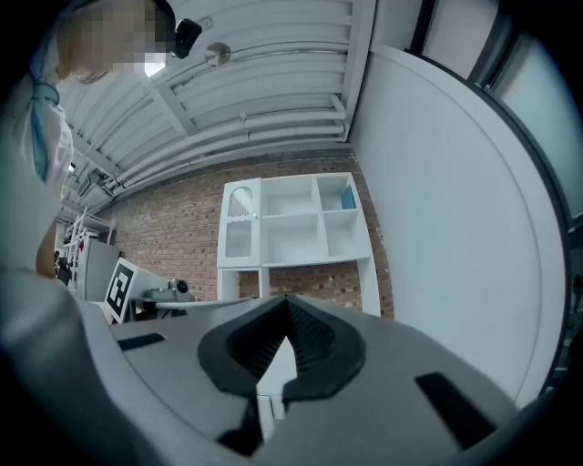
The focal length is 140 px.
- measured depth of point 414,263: 731 millimeters
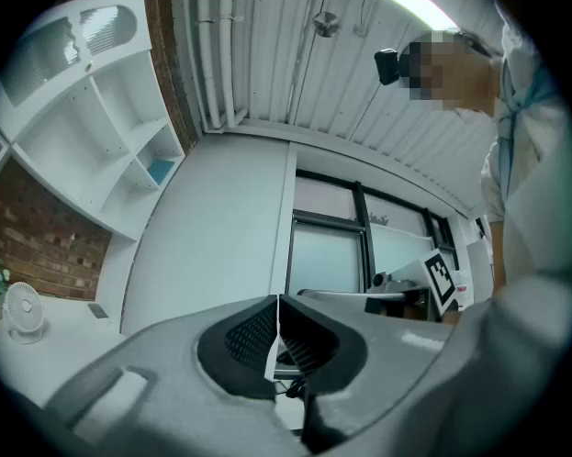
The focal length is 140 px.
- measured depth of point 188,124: 1025 millimeters
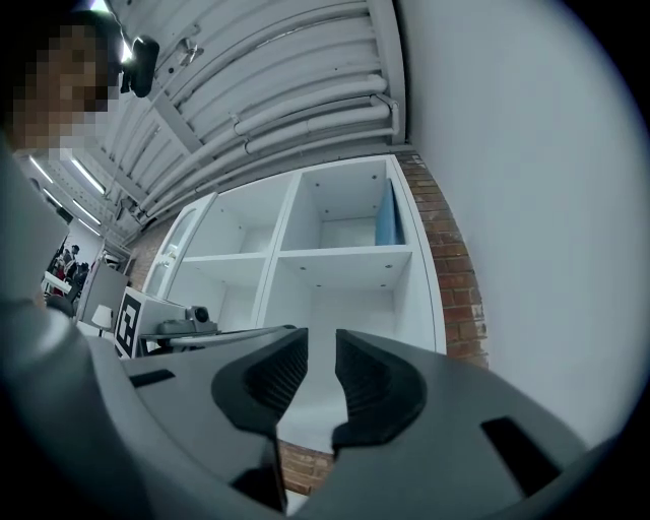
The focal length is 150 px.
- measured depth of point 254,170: 1237 millimeters
